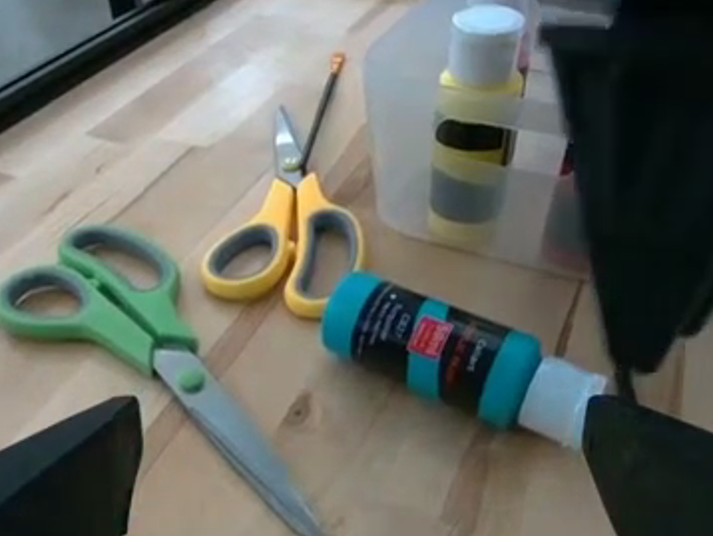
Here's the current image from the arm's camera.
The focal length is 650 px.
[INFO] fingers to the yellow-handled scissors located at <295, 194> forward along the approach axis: 24.5 centimetres
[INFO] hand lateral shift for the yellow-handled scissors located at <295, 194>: left: 1.8 centimetres
